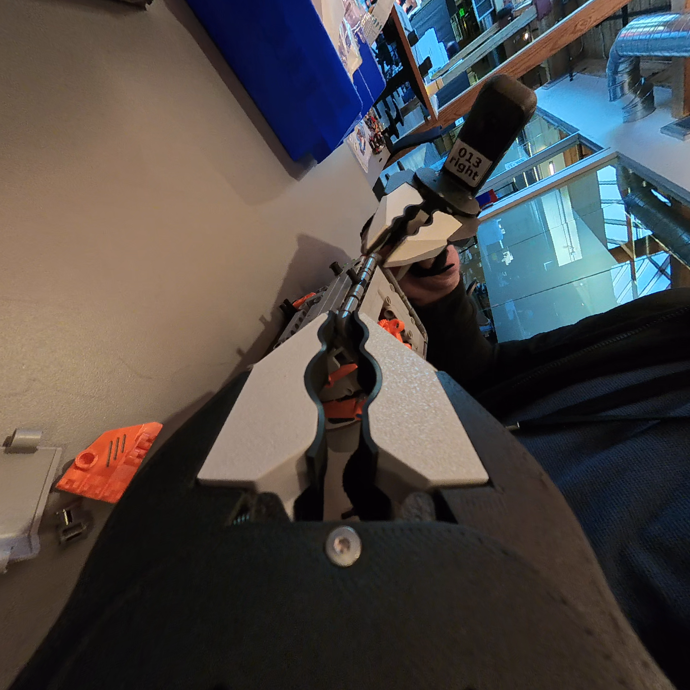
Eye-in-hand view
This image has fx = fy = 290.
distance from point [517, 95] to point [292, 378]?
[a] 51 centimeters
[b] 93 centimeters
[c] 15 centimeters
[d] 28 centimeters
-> [d]
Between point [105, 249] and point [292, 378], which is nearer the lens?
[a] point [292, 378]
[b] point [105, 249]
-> [a]
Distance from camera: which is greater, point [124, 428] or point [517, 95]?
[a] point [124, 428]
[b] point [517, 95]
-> [b]
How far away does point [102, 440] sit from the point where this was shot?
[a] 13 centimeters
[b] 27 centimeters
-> [a]
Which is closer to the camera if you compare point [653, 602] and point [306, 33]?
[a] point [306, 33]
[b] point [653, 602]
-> [b]
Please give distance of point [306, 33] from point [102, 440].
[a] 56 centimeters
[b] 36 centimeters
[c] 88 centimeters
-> [b]
